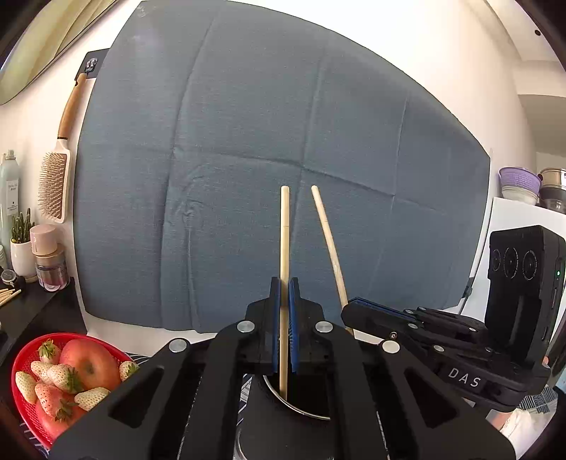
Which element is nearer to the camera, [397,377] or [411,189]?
[397,377]

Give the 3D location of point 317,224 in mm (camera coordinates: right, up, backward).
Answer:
(58, 9, -354)

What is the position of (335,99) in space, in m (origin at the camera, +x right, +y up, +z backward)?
(0.091, 0.223, -0.316)

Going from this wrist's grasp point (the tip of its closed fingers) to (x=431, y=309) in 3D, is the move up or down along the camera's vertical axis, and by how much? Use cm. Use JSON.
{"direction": "down", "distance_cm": 3.3}

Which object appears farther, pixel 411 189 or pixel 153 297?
pixel 411 189

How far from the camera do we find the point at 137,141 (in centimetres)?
24.7

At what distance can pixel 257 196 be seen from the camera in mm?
316

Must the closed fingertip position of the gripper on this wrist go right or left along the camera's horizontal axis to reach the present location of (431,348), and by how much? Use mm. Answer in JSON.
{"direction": "right", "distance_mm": 78}

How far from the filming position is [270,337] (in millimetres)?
74

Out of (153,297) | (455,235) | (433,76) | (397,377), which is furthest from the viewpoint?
(455,235)

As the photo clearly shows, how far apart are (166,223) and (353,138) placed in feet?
1.097

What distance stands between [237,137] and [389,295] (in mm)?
461

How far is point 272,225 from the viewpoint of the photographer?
332 millimetres

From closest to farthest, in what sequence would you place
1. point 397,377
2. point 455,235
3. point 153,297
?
point 397,377, point 153,297, point 455,235

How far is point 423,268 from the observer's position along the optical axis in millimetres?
477

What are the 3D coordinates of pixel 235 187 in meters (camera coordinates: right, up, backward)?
(-0.067, 0.062, -0.304)

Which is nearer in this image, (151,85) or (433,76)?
(151,85)

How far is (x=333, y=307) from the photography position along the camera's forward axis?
41.1cm

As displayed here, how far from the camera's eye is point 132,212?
26.9 cm

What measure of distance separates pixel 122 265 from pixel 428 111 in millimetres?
713

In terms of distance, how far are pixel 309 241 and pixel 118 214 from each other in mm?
311

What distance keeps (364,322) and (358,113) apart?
349 mm

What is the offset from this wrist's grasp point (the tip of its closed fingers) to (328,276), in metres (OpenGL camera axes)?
(0.085, -0.050, -0.256)

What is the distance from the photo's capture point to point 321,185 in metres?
0.340

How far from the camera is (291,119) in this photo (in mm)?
304

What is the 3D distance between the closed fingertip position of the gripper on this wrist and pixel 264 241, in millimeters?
208

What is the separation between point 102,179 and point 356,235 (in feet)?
1.453
